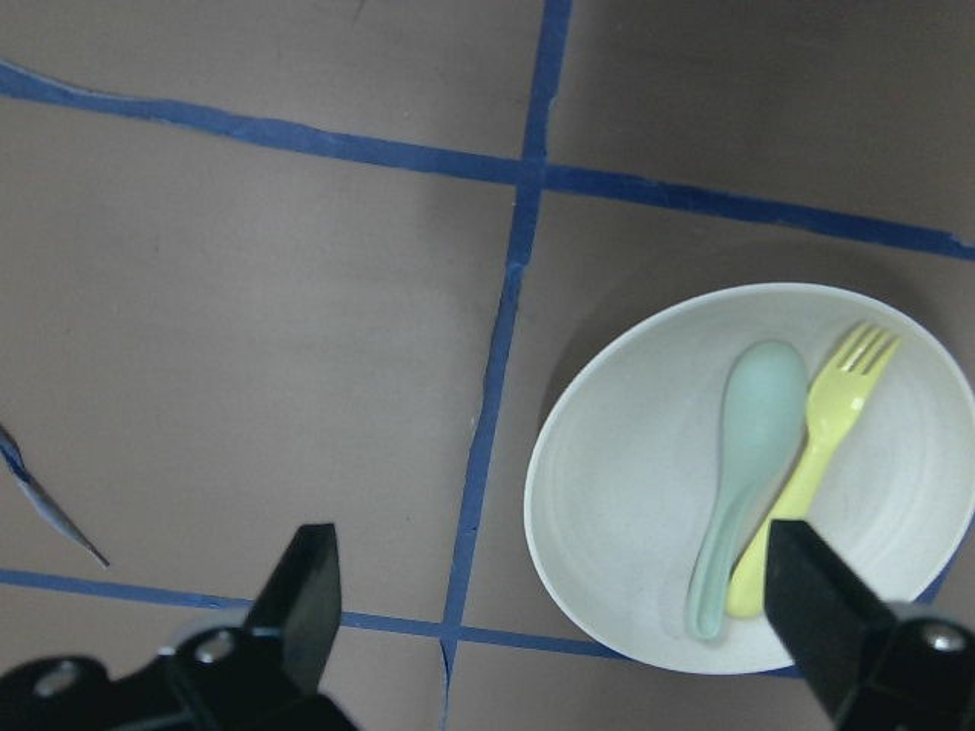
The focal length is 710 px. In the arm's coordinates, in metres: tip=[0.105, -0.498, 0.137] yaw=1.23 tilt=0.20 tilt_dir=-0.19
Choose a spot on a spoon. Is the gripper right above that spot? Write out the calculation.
Spoon: at (747, 459)
Where the gripper would land: (522, 311)
Error right in the picture ≈ 0.100 m
Error up in the picture ≈ -0.070 m
Picture right, in the arm's axes = (cos(yaw), sin(yaw)) = (cos(1.23), sin(1.23)) = (0.334, 0.942)
Picture up, in the arm's axes = (-sin(yaw), cos(yaw)) = (-0.942, 0.334)
Move = error right * picture right + error up * picture up = 0.100 * (0.334, 0.942) + (-0.070) * (-0.942, 0.334) = (0.099, 0.071) m
Goal = tip + move = (0.105, -0.498) + (0.099, 0.071) = (0.204, -0.427) m
Distance to move = sqrt(0.099^2 + 0.071^2) = 0.122 m
Lined up (within 0.02 m)? 0.122 >= 0.02, so no
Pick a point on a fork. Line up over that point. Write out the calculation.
Fork: at (808, 459)
Where the gripper would land: (522, 311)
Error right in the picture ≈ 0.126 m
Error up in the picture ≈ -0.069 m
Picture right, in the arm's axes = (cos(yaw), sin(yaw)) = (cos(1.23), sin(1.23)) = (0.334, 0.942)
Picture up, in the arm's axes = (-sin(yaw), cos(yaw)) = (-0.942, 0.334)
Move = error right * picture right + error up * picture up = 0.126 * (0.334, 0.942) + (-0.069) * (-0.942, 0.334) = (0.107, 0.096) m
Goal = tip + move = (0.105, -0.498) + (0.107, 0.096) = (0.212, -0.402) m
Distance to move = sqrt(0.107^2 + 0.096^2) = 0.144 m
Lined up to begin with (within 0.02 m)? 0.144 >= 0.02, so no
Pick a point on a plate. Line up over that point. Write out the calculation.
Plate: at (625, 504)
Where the gripper would land: (522, 311)
Error right in the picture ≈ 0.048 m
Error up in the picture ≈ -0.100 m
Picture right, in the arm's axes = (cos(yaw), sin(yaw)) = (cos(1.23), sin(1.23)) = (0.334, 0.942)
Picture up, in the arm's axes = (-sin(yaw), cos(yaw)) = (-0.942, 0.334)
Move = error right * picture right + error up * picture up = 0.048 * (0.334, 0.942) + (-0.100) * (-0.942, 0.334) = (0.110, 0.012) m
Goal = tip + move = (0.105, -0.498) + (0.110, 0.012) = (0.215, -0.486) m
Distance to move = sqrt(0.110^2 + 0.012^2) = 0.111 m
Lined up to begin with (within 0.02 m)? 0.111 >= 0.02, so no
